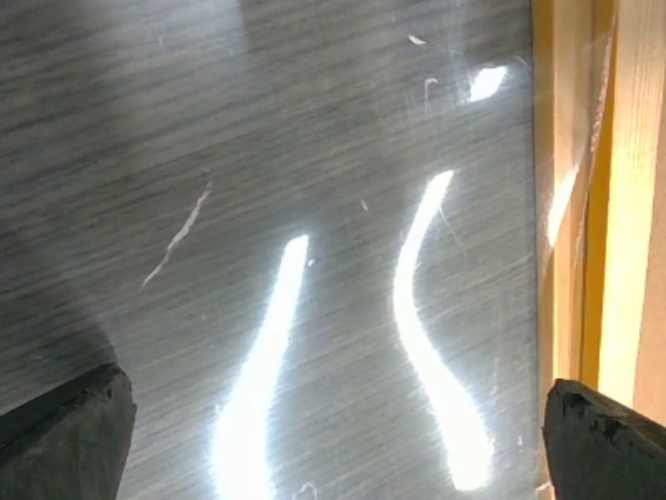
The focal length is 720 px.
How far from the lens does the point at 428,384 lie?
0.647 ft

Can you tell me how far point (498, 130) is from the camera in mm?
168

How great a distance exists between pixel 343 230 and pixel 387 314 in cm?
2.9

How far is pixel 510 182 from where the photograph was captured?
0.581ft

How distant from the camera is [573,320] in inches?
8.02

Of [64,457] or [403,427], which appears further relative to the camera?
[403,427]

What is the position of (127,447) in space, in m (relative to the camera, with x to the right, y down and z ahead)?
(-0.044, 0.042, 0.152)

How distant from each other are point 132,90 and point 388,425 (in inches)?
4.54

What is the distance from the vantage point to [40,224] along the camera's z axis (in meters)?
0.129

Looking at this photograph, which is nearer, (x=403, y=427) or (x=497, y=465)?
(x=403, y=427)

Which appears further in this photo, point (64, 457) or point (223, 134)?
point (223, 134)

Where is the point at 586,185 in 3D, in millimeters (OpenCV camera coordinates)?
(64, -16, 182)

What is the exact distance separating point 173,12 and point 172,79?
0.44 inches

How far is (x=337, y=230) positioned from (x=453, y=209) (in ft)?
0.103

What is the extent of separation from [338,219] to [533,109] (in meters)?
0.053

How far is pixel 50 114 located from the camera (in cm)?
12.2

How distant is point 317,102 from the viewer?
0.472 feet

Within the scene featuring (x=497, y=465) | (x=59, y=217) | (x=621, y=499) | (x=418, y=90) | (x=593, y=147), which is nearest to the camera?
(x=621, y=499)

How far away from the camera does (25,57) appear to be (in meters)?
0.117

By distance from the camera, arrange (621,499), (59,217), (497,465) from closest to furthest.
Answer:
(621,499) < (59,217) < (497,465)

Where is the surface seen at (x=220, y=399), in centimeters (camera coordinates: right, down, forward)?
(-2.6, 3.5, 16.5)

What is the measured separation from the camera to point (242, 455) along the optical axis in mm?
177
